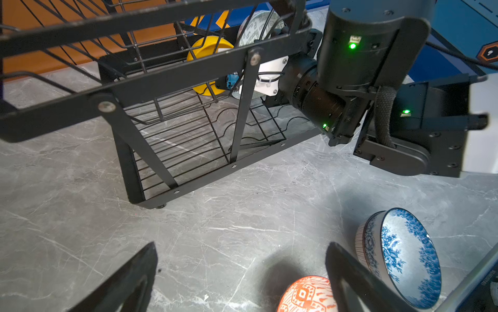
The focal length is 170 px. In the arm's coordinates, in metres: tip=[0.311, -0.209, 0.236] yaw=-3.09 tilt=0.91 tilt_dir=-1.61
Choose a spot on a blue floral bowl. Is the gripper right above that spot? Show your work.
Blue floral bowl: at (395, 247)
Going straight down, the gripper lands at: (226, 245)
Gap right in the image: about 0.282 m
Gap up in the image: about -0.007 m
Image right, in the arm's axes = (cos(yaw), sin(yaw)) = (cos(-3.09), sin(-3.09)) = (-0.999, -0.052)
Image up, in the arm's axes = (-sin(yaw), cos(yaw)) = (0.052, -0.999)
Move = gap right * image right + gap up * image up = 0.282 * (-0.999, -0.052) + (-0.007) * (0.052, -0.999) = (-0.282, -0.008) m
Goal = tip + move = (0.311, -0.209) + (-0.282, -0.008) = (0.029, -0.217) m
Length of the move = sqrt((-0.282)^2 + (-0.008)^2) = 0.282 m
Lined up (within 0.02 m)? 0.282 >= 0.02, so no
